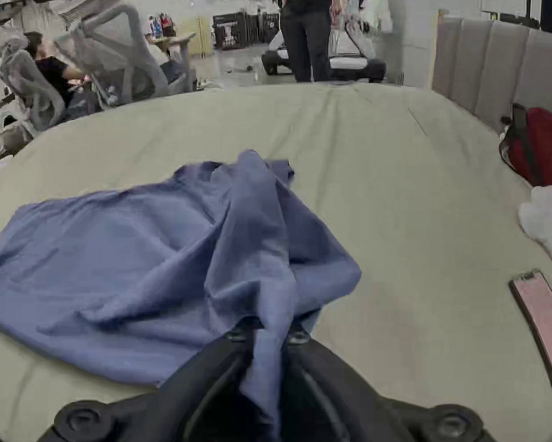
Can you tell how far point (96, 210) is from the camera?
35.1 cm

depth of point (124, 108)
89.9 cm

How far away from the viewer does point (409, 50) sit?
212.4 cm

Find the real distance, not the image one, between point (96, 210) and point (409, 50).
315.1 cm

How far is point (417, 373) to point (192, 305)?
20.9 cm

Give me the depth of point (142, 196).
36.1 cm

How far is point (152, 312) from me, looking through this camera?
18.9 cm

